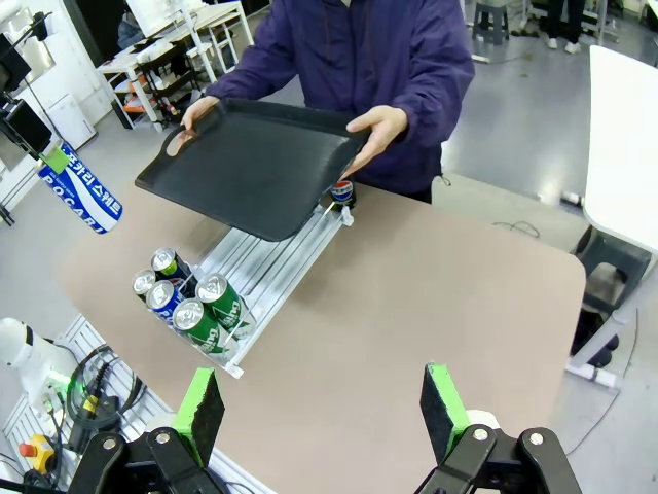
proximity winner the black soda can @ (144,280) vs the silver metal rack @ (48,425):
The black soda can
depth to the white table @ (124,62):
100.6 inches
